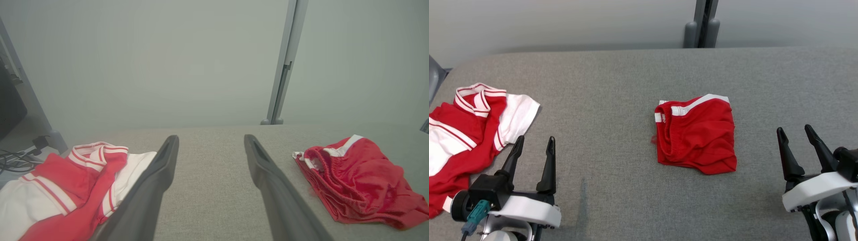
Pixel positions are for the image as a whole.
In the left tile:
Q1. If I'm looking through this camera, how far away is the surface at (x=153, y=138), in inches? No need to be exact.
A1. About 16 inches.

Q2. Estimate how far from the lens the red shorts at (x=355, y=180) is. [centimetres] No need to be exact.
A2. About 24 centimetres.

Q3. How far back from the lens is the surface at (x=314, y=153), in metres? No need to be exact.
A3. About 0.28 metres.

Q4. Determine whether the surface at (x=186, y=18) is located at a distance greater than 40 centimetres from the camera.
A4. Yes.

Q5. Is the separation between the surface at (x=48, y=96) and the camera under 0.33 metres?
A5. No.

